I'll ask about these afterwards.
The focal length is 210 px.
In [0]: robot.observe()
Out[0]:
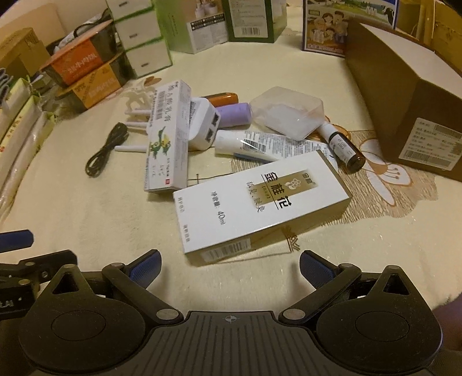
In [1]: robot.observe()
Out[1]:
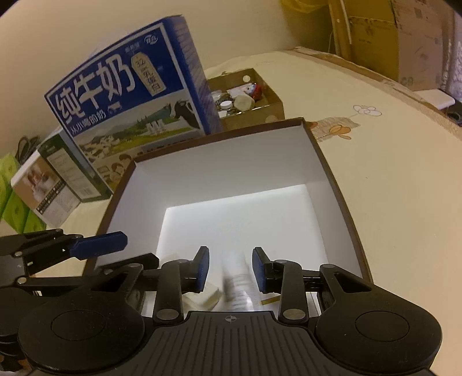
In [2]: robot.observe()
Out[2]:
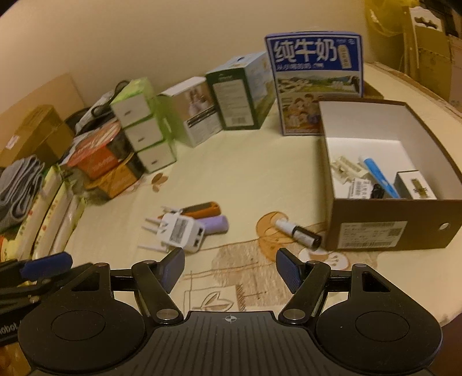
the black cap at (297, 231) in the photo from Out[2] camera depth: 33.4cm
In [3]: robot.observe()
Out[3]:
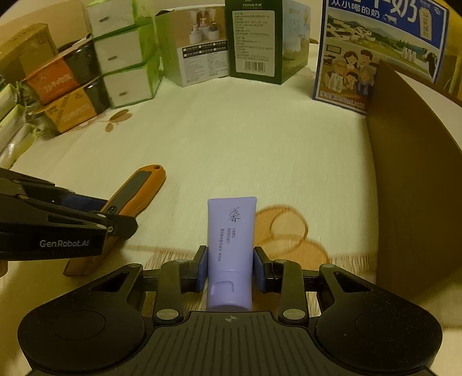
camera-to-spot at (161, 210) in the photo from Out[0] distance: 21.9cm
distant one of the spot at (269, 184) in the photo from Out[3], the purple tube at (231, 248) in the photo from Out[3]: the spot at (269, 184) in the photo from Out[3]
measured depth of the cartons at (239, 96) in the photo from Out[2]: 57.1cm
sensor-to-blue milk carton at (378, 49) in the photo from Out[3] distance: 22.4cm
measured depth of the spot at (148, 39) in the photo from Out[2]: 93.5cm
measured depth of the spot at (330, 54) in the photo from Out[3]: 27.6cm
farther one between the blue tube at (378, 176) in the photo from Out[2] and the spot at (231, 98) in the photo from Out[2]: the spot at (231, 98) in the photo from Out[2]
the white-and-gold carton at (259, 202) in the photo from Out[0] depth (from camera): 16.6cm
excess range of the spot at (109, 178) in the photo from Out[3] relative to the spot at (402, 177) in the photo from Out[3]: 9.6cm
